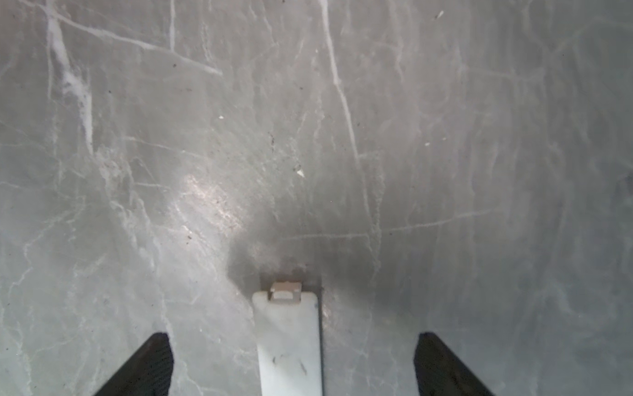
Q1. Where along the depth axis is the grey marble-patterned tabletop at (207, 196), counting from the camera? Use cm. Format: JSON
A1. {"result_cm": 12.1}

Q2. Find the distance between the spot at (144, 287) and the camera. Use cm. Format: JSON
A2. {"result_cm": 13.1}

Q3. Tell me the distance from the viewpoint to the small white cover at (290, 373). Use cm. Format: JSON
A3. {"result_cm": 12.7}

Q4. Tell me how much more distant the spot at (49, 382) is than the spot at (505, 253). Use cm. Format: JSON
A4. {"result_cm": 2.6}

Q5. How far does the spot at (284, 1) lie from the point of view of this shot? Use cm. Format: JSON
A5. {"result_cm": 10.4}

